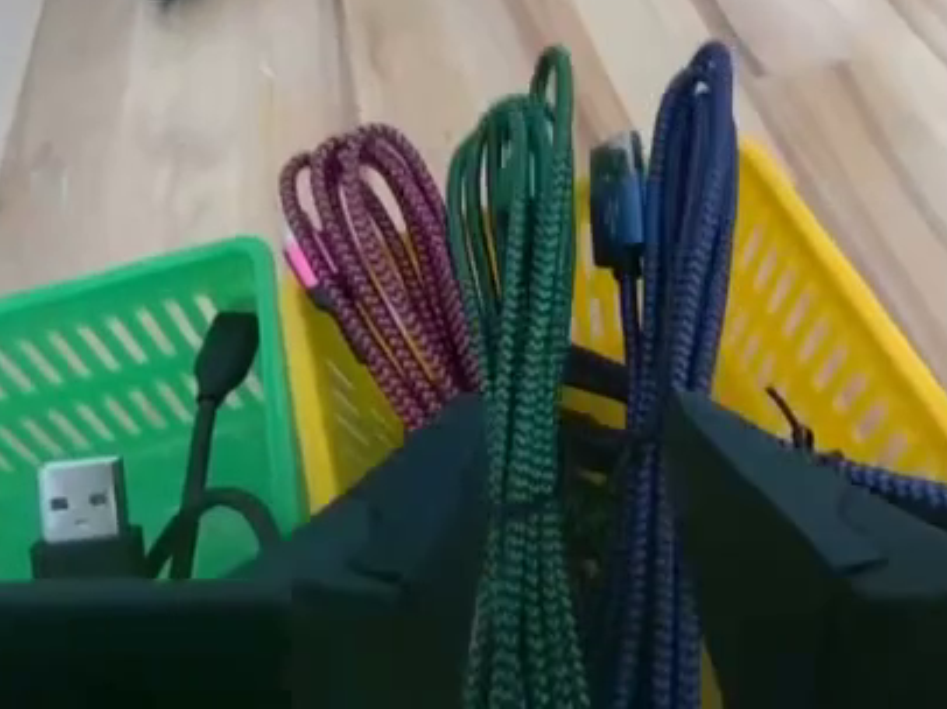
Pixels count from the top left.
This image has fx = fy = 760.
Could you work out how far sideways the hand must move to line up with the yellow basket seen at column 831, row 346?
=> The side offset from the fingertips to the yellow basket seen at column 831, row 346 works out to 0.055 m to the right.
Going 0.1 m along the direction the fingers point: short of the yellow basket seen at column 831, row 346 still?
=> No.
